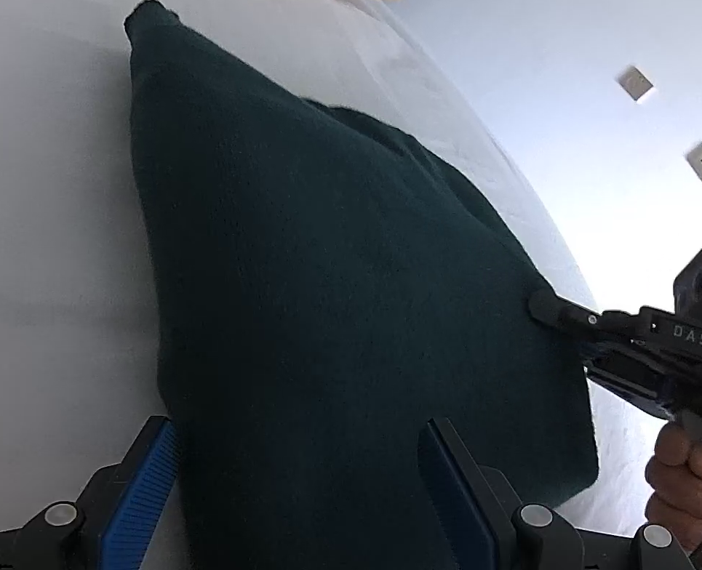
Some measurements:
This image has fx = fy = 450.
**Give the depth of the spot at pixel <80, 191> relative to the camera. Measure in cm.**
Approximately 17.5 centimetres.

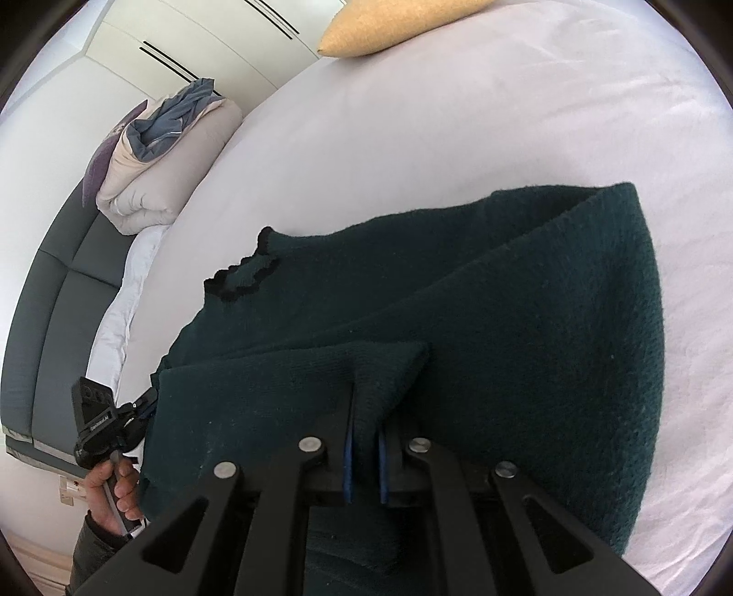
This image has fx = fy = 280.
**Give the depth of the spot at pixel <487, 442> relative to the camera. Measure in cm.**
Approximately 8.3 centimetres.

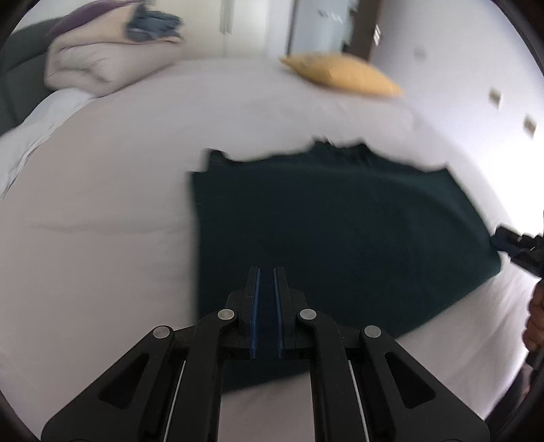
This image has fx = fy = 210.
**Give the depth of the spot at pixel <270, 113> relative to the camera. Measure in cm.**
Approximately 42.8 centimetres.

